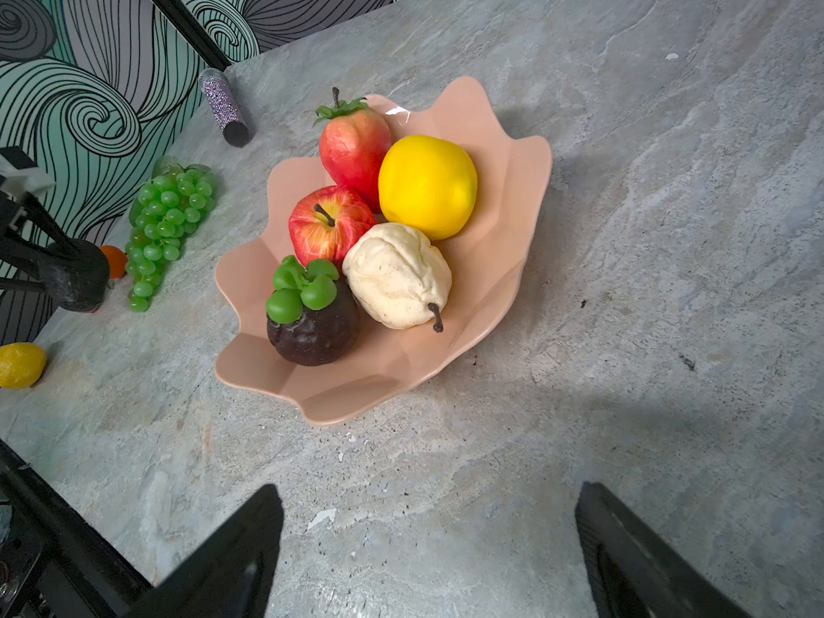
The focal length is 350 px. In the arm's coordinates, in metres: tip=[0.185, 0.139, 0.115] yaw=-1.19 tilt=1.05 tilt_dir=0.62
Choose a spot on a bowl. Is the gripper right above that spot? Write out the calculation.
Bowl: at (508, 214)
Spot straight below the gripper: (505, 513)
Offset right in the picture ~ 0.030 m
Offset up in the picture ~ 0.152 m
Picture right, in the arm's axes = (cos(yaw), sin(yaw)) = (cos(-1.19), sin(-1.19)) = (0.372, -0.928)
Picture up, in the arm's axes = (-sin(yaw), cos(yaw)) = (0.928, 0.372)
Move = offset right * picture right + offset up * picture up = 0.030 * (0.372, -0.928) + 0.152 * (0.928, 0.372) = (0.152, 0.029) m
New position = tip + move = (0.185, 0.139) + (0.152, 0.029) = (0.337, 0.168) m
Length of the move = sqrt(0.152**2 + 0.029**2) = 0.155 m
Lined up (within 0.02 m)? 0.155 >= 0.02, so no
